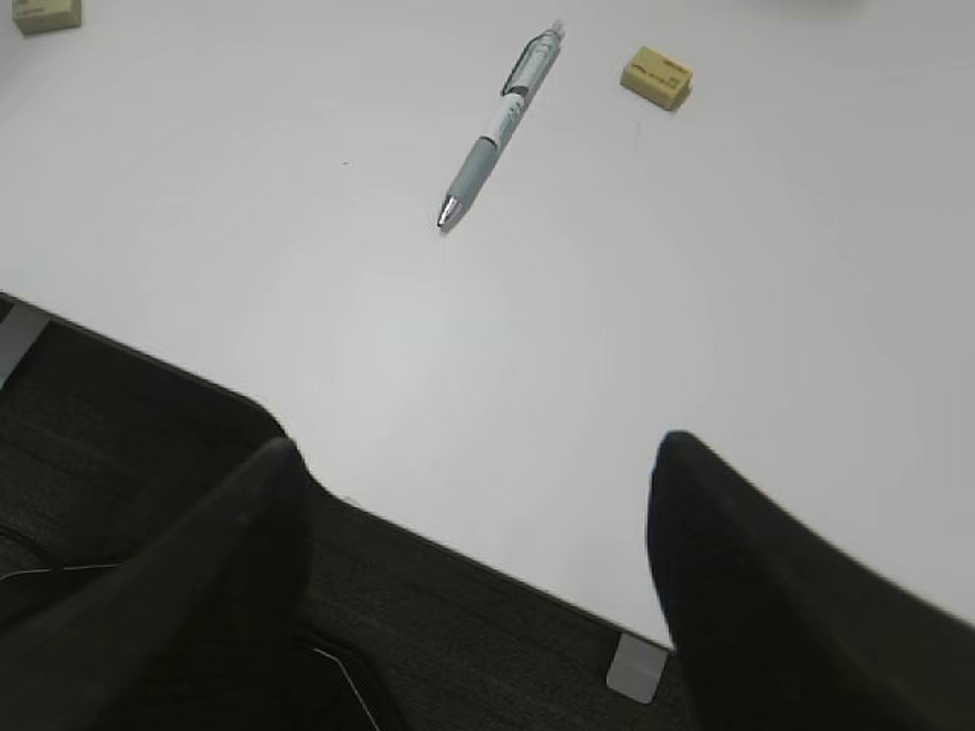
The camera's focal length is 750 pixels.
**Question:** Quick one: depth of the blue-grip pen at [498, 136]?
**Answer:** ~38.3 centimetres

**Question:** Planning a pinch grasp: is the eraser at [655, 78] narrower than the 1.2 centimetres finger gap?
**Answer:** No

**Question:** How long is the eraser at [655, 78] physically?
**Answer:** ~3.6 centimetres

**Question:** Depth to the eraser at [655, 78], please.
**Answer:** ~39.7 centimetres

